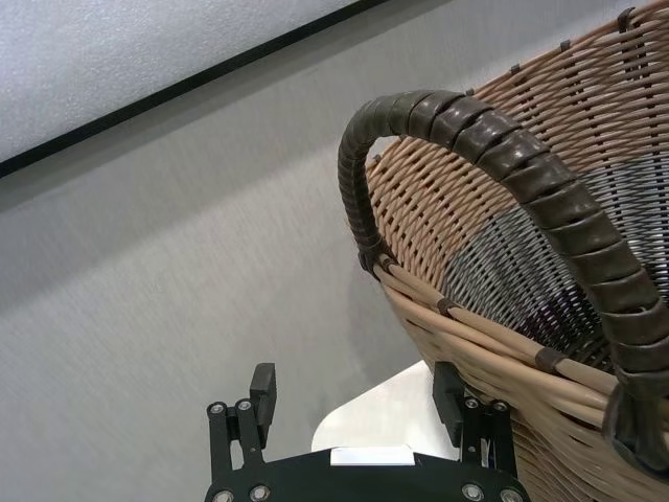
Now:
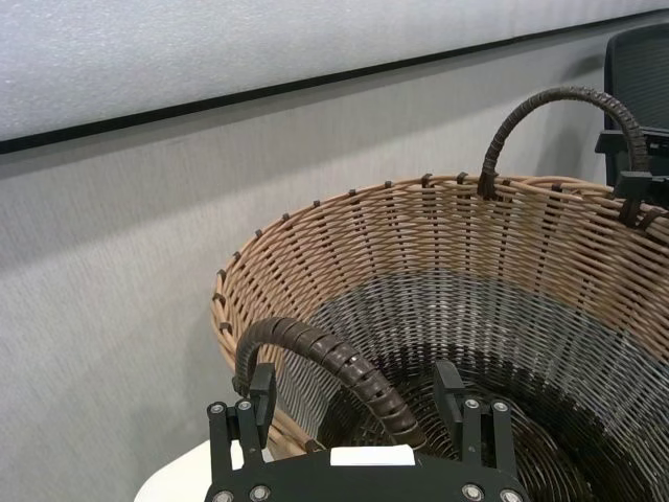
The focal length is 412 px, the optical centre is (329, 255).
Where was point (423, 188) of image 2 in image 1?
[622, 34]
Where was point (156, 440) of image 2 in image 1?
[333, 388]
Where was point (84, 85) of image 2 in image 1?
[216, 24]
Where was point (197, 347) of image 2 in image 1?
[360, 293]
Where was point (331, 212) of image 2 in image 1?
[490, 102]
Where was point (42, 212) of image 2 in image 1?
[202, 161]
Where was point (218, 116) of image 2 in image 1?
[350, 35]
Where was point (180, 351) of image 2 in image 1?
[344, 297]
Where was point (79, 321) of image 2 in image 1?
[248, 266]
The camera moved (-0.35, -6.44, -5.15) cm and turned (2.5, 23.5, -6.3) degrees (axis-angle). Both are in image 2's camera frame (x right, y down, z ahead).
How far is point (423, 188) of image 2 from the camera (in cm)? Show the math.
Same point in image 1: (622, 34)
Lens distortion: small
Corrected for the turn = (622, 34) rotated by (-2.5, -23.5, 6.3) degrees = (429, 111)
Disparity in y = 111 - 188 = -77 px
Pixels from centre = 111 - 255 = -144 px
Depth = (focal length * move down - pixels from centre * move ahead) / disparity = (412 * (-6.44) - (-144) * (-5.15)) / (-77) = (-2653.28 - 741.6) / (-77) = -3394.88 / (-77) = 44.1 cm
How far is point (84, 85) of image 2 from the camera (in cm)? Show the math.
Same point in image 1: (216, 24)
Lens distortion: small
Corrected for the turn = (216, 24) rotated by (-2.5, -23.5, 6.3) degrees = (38, -22)
Disparity in y = -22 - 85 = -107 px
Pixels from centre = -22 - 255 = -277 px
Depth = (focal length * move down - pixels from centre * move ahead) / disparity = (412 * (-6.44) - (-277) * (-5.15)) / (-107) = (-2653.28 - 1426.55) / (-107) = -4079.83 / (-107) = 38.1 cm
